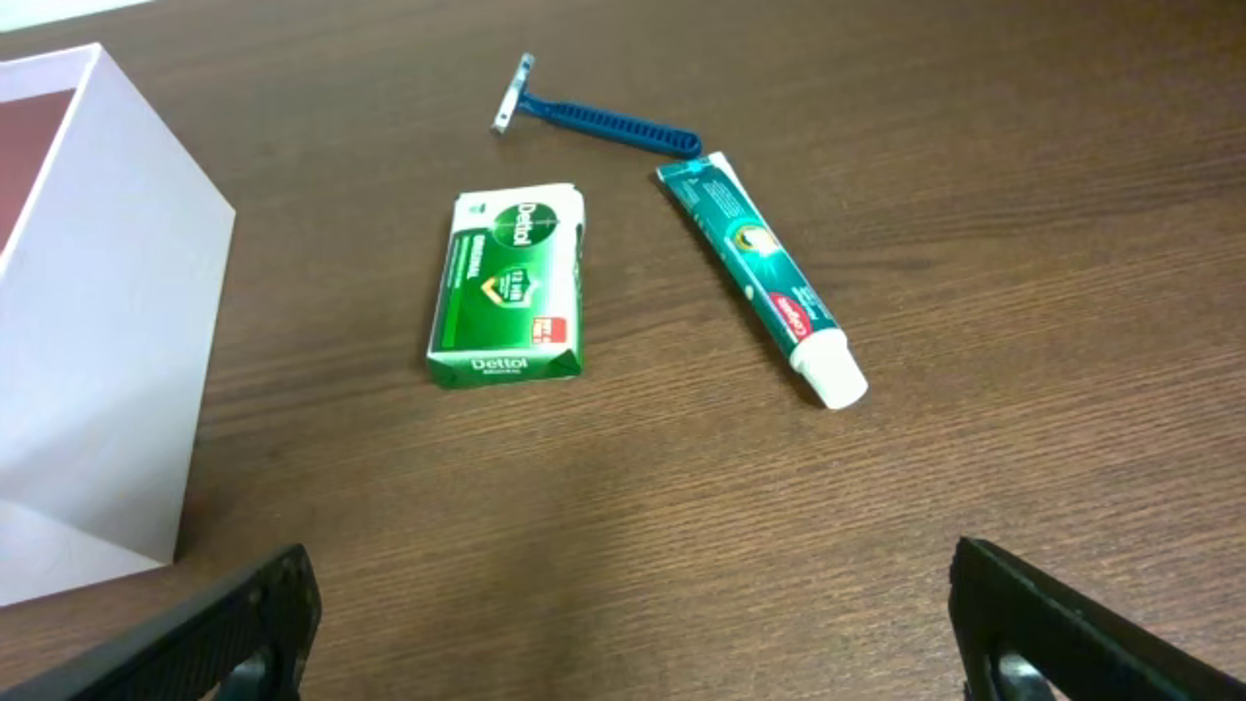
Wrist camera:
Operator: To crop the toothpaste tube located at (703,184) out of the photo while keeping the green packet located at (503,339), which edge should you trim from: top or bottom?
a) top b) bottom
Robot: a
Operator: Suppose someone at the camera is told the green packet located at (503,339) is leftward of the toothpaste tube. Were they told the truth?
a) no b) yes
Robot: b
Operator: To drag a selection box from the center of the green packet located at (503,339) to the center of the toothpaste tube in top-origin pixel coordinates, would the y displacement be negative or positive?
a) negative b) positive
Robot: a
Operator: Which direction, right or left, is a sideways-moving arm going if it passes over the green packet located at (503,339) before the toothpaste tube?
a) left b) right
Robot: b
